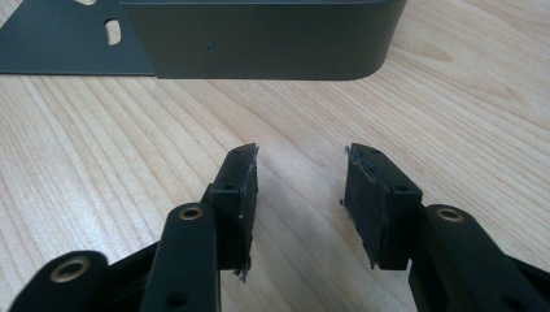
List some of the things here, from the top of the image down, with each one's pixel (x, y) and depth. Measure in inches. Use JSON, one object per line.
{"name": "black metal bracket", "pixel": [223, 39], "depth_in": 4.9}
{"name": "black metal bracket", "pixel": [210, 235], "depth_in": 2.8}
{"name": "black metal bracket", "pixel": [455, 265], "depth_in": 2.4}

